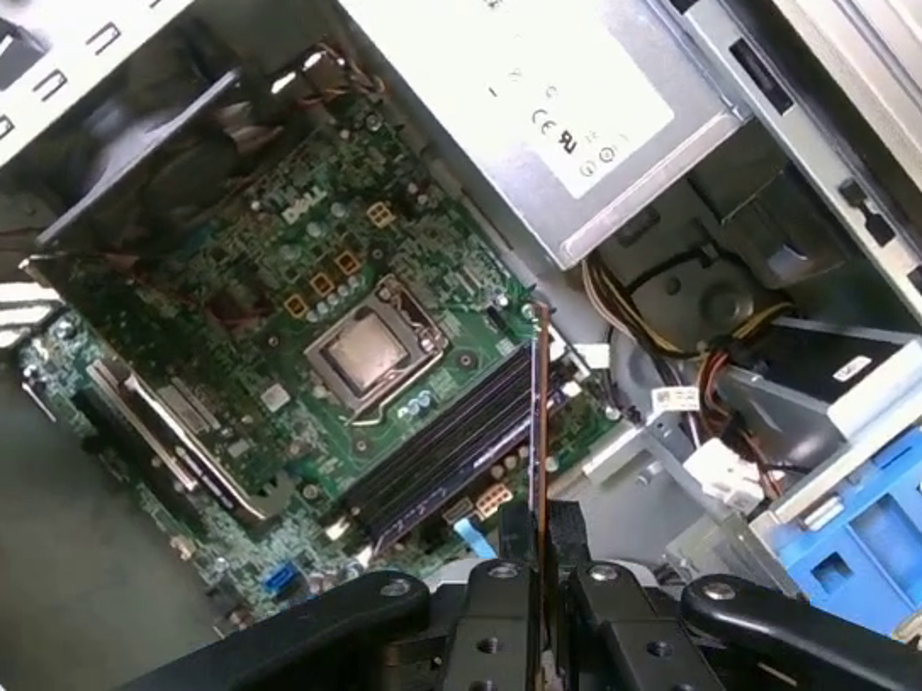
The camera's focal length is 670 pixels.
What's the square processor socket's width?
0.066 m
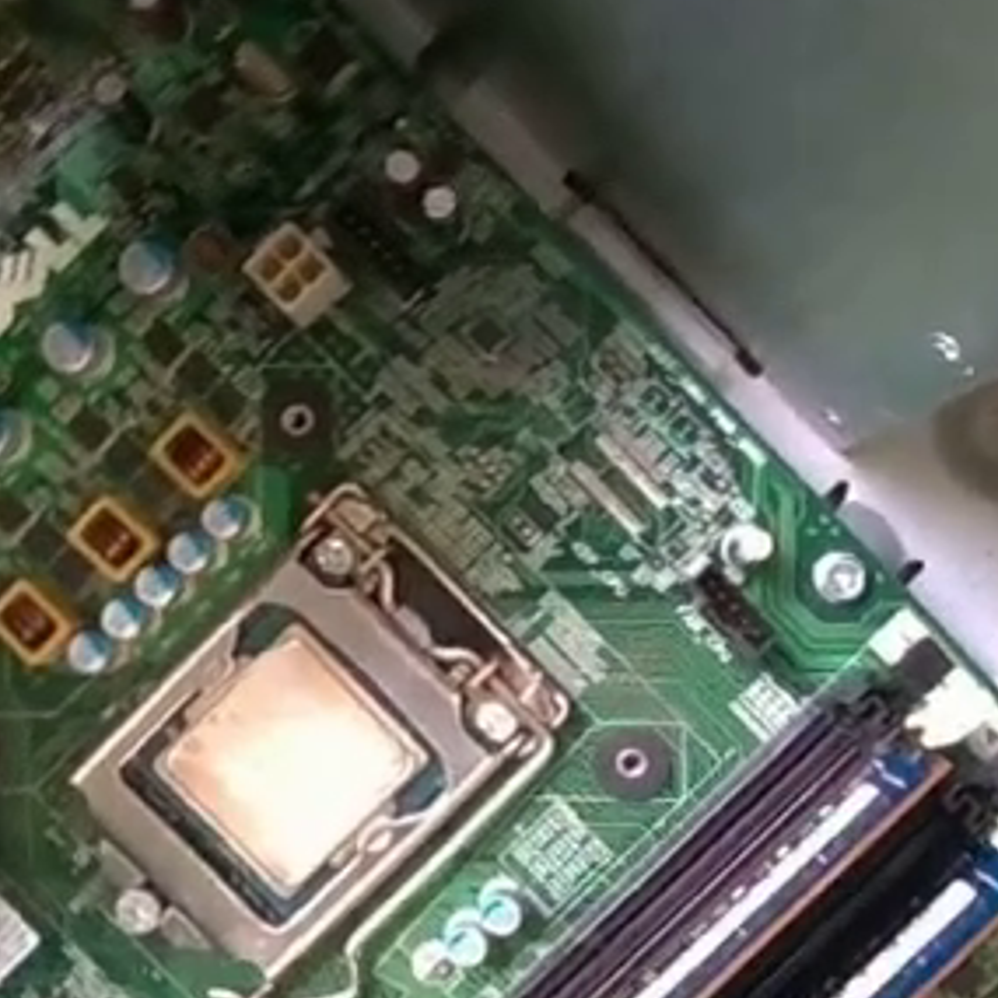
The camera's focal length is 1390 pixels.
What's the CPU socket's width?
0.067 m
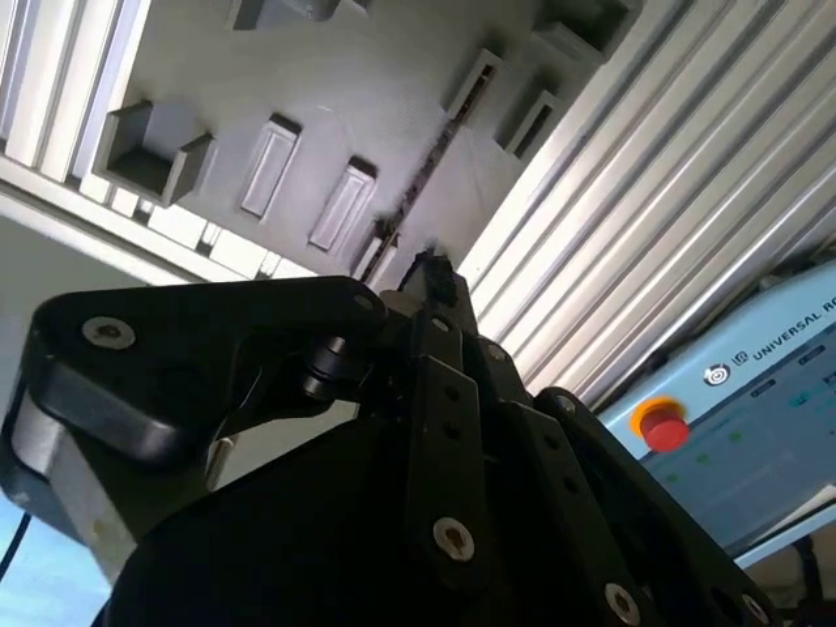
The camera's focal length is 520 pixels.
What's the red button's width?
0.027 m
